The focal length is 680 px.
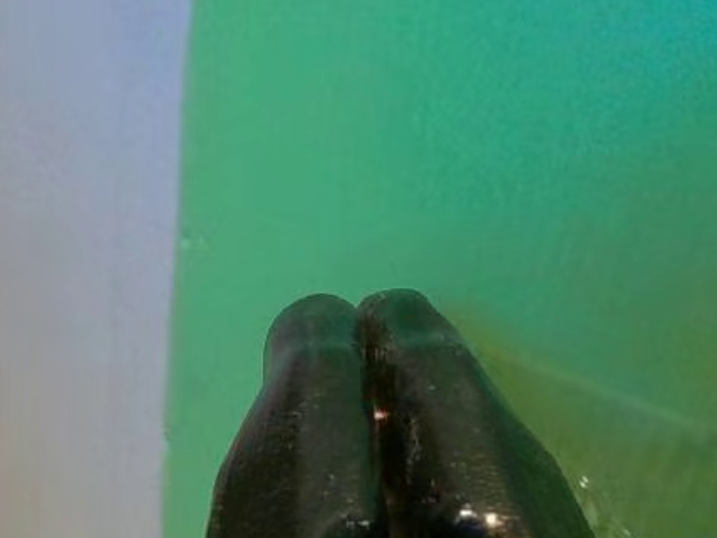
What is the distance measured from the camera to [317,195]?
12.0 centimetres

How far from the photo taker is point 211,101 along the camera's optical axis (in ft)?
0.43

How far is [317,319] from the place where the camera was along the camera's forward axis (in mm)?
89

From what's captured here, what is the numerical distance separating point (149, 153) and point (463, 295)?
0.259 feet

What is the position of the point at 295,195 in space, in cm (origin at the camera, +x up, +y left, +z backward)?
(1.3, 1.2, -12.3)

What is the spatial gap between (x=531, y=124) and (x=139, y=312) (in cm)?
10.2

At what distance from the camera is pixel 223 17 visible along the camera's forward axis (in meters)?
0.13

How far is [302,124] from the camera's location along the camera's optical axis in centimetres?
12.0

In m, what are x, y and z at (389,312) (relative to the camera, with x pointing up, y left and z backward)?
(-0.006, -0.004, -0.093)

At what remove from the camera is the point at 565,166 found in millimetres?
95

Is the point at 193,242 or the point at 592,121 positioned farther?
the point at 193,242

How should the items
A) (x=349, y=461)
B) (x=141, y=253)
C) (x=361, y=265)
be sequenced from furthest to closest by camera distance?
1. (x=141, y=253)
2. (x=361, y=265)
3. (x=349, y=461)

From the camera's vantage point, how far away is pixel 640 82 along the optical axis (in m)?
0.09

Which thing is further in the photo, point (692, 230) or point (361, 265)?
point (361, 265)

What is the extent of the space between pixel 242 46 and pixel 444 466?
9.1cm

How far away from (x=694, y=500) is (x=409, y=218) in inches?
2.19

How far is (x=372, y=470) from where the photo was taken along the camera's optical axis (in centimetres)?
6.4

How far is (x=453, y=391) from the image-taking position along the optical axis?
0.232 ft

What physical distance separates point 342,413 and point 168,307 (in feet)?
0.31

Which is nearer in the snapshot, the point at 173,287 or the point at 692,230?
the point at 692,230

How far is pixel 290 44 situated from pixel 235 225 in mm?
37

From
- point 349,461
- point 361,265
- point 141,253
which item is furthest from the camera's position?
point 141,253

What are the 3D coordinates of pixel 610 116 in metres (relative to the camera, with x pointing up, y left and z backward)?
(0.020, -0.033, -0.091)
